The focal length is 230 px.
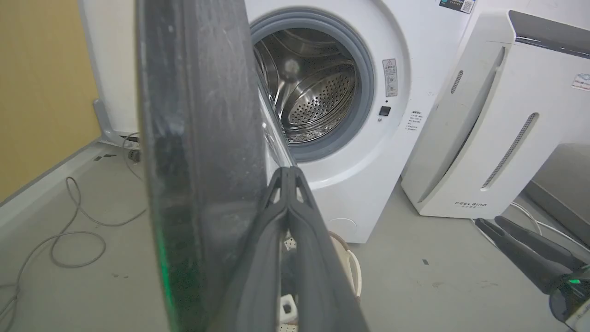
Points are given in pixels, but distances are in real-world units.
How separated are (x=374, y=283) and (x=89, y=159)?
1248mm

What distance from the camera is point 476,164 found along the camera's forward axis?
770mm

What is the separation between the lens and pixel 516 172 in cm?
79.2

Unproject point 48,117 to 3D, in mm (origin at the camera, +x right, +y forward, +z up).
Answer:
(-868, 759, 153)

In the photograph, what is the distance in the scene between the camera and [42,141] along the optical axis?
751 mm

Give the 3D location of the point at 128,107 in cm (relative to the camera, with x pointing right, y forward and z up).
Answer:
(-75.5, 102.4, 24.5)

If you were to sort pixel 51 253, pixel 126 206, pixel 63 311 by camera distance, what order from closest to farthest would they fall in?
1. pixel 63 311
2. pixel 51 253
3. pixel 126 206

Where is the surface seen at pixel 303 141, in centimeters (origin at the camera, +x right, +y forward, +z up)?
(3.2, 61.4, 5.1)

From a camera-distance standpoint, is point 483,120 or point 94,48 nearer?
point 483,120

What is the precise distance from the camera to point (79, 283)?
1.836ft

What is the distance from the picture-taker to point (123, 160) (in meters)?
1.013

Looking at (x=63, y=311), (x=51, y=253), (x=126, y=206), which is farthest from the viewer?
(x=126, y=206)

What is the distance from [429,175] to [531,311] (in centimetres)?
51.4

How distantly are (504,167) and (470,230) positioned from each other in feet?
0.962

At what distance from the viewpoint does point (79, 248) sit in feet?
2.096

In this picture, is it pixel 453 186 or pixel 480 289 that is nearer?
pixel 480 289

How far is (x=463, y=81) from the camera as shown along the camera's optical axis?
740 mm

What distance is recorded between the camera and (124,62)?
3.012 ft

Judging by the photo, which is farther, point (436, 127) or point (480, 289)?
point (436, 127)

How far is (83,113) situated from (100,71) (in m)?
0.196

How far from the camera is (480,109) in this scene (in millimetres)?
691

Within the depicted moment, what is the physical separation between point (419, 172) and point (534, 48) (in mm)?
541

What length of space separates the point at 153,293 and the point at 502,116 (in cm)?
112.2
